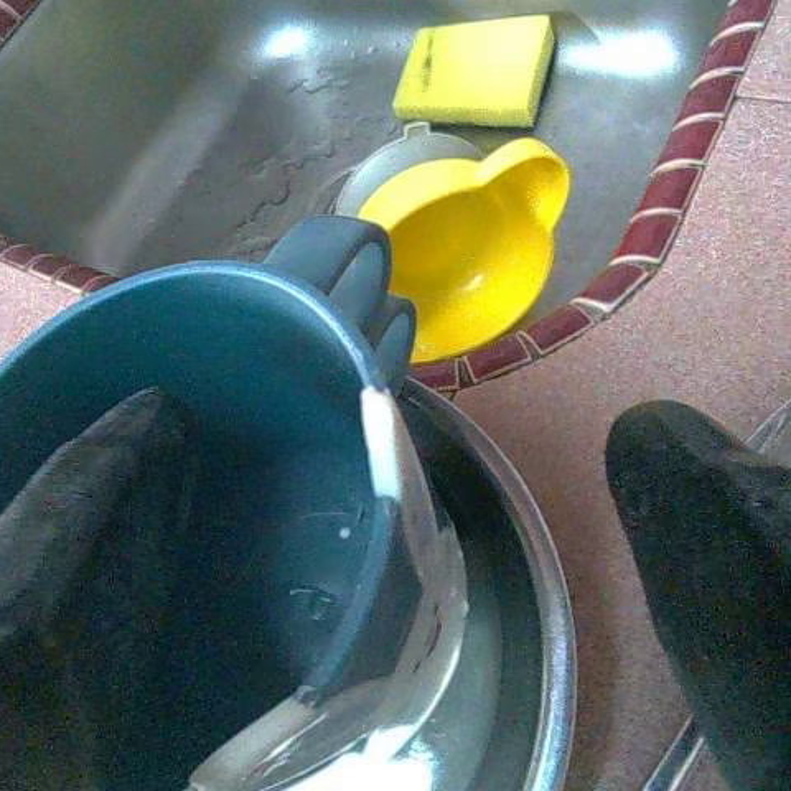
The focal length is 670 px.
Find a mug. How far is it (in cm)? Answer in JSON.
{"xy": [322, 585], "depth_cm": 13.7}
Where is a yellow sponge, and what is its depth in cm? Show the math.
Position in the image: (472, 73)
Edges: (404, 70), (546, 70)
Size in the image = 546 - 404 = 142 px
Physical size ≈ 9.3 cm
Distance from the camera = focal length · physical size / size in the image = 670 · 9.3 / 142 = 43.9 cm
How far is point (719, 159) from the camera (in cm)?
20.0
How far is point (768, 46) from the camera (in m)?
0.211
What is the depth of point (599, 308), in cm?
19.3
